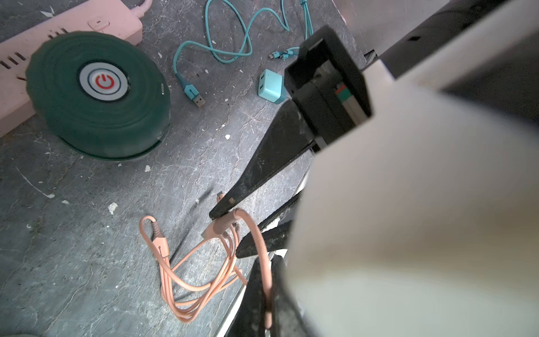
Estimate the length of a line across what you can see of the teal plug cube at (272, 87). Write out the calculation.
Actual size ≈ 4.4 cm
Edge pixels: (267, 99), (278, 74)
Size in pixels = √((278 - 267)² + (99 - 74)²) = 27 px
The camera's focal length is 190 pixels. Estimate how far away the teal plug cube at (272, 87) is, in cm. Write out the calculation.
Distance from the camera = focal length · actual size / size in pixels = 190 · 4.4 / 27 = 31.0 cm
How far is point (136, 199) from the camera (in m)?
0.22
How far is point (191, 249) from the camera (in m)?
0.24
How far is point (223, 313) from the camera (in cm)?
25.5
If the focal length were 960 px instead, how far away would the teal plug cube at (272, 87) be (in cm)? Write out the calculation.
Distance from the camera = focal length · actual size / size in pixels = 960 · 4.4 / 27 = 156.4 cm
